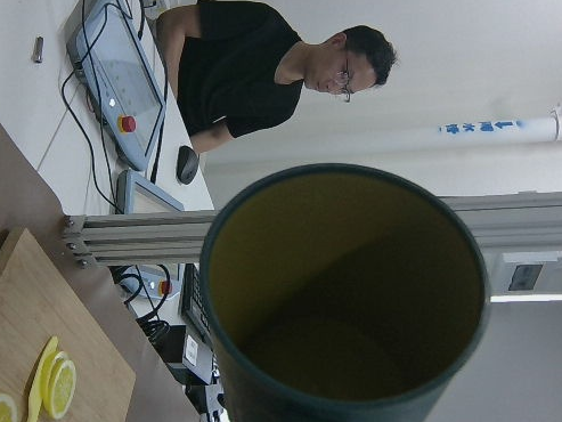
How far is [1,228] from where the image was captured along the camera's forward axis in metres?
0.49

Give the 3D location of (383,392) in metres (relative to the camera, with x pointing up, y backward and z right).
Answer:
(-0.062, -0.185, 0.035)

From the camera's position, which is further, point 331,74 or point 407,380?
point 331,74

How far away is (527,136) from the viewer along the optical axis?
8.246 feet

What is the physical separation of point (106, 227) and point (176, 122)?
77.8 centimetres

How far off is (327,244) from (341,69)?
4.888 feet

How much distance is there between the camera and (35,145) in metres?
0.72

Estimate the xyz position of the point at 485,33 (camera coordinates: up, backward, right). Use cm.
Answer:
(83.5, -252.4, 95.9)

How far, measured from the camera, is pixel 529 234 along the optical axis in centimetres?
53.7

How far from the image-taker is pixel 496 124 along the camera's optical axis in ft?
8.31

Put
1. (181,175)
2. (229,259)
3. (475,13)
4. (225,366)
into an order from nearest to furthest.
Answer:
1. (225,366)
2. (229,259)
3. (181,175)
4. (475,13)

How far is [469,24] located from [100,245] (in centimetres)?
236.9

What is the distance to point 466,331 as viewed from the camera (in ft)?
0.47

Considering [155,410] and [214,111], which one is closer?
[155,410]

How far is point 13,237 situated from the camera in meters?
0.49

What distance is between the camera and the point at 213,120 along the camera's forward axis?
180.1 centimetres

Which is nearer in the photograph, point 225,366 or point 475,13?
point 225,366

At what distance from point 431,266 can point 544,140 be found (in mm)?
2684

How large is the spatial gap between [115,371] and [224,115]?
125.8 cm

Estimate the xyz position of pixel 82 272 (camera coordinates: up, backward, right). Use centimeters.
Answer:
(-7.3, -62.2, -23.6)

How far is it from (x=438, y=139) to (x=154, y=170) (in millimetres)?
1793

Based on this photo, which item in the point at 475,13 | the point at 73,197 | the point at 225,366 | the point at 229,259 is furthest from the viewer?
the point at 475,13

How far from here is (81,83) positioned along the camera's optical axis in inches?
33.89
